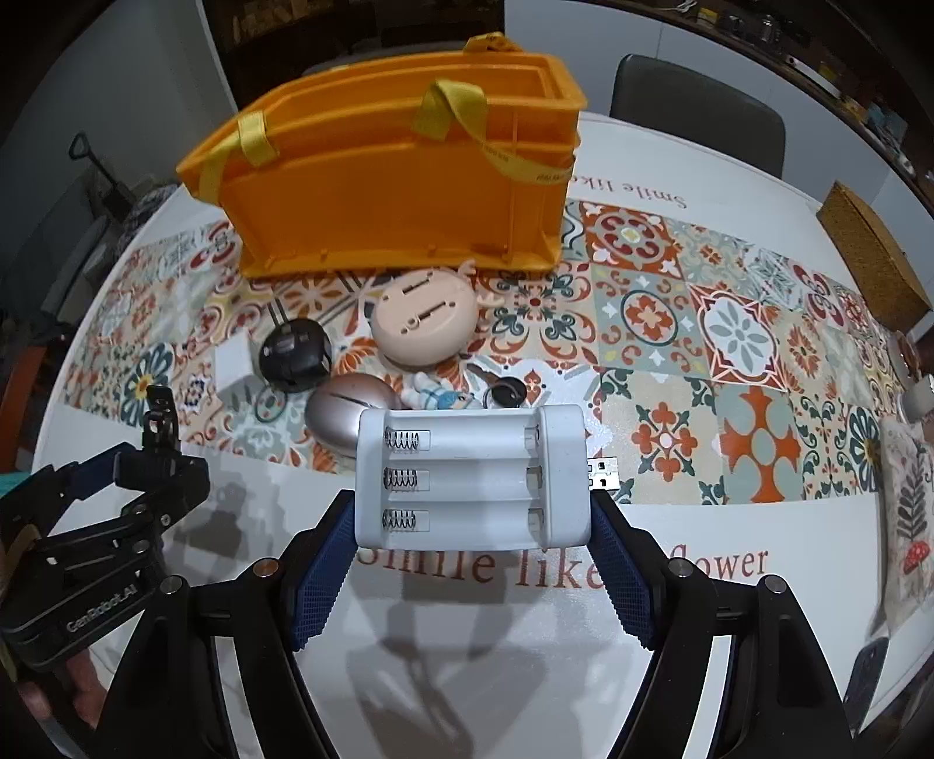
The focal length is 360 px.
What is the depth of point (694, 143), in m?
0.411
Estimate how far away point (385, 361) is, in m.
0.242
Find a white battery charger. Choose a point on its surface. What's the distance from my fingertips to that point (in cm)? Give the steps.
Where the fingertips would meet: at (475, 501), depth ≈ 12.9 cm
White battery charger: at (470, 476), depth ≈ 11.2 cm
Ahead = object depth - fingertip depth = 11.2 - 12.9 = -1.7 cm
Right of the fingertips ≈ -0.2 cm
Down from the fingertips ≈ -1.3 cm
Distance = √(ahead² + right² + down²) = √((-1.7)² + (-0.2)² + (-1.3)²) = 2.1 cm
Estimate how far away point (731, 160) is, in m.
0.397
